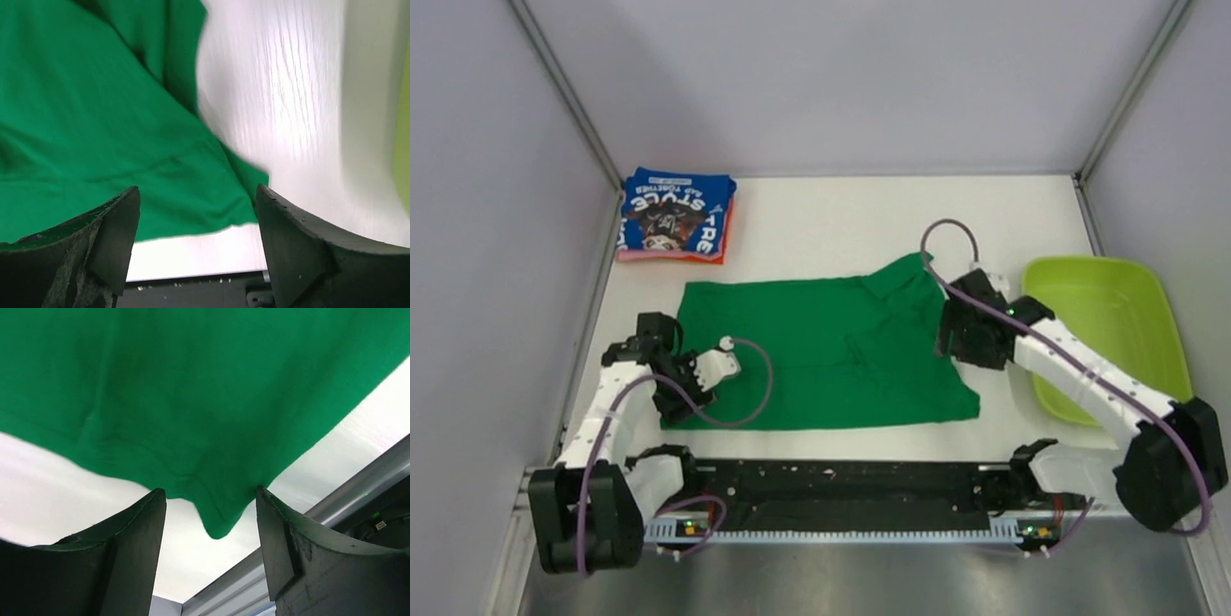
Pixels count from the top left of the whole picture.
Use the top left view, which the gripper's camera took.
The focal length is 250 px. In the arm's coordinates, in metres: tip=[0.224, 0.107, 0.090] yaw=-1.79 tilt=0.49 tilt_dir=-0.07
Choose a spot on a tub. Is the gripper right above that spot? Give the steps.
Tub: pixel (406, 141)
Spot straight below the gripper: (206, 147)
Offset right in the picture ≈ 0.162 m
Offset up in the picture ≈ 0.013 m
Picture right, in the arm's axes = (cos(yaw), sin(yaw)) = (cos(-1.79), sin(-1.79)) = (-0.217, -0.976)
Picture up, in the arm's axes = (-sin(yaw), cos(yaw)) = (0.976, -0.217)
Move = offset right × picture right + offset up × picture up = 0.162 × (-0.217, -0.976) + 0.013 × (0.976, -0.217) = (-0.022, -0.161) m
Goal = tip + move = (0.224, 0.107) + (-0.022, -0.161) = (0.202, -0.054) m
Length of the move = √((-0.022)² + (-0.161)²) = 0.162 m
Lined up (within 0.02 m)? 0.162 ≥ 0.02, so no
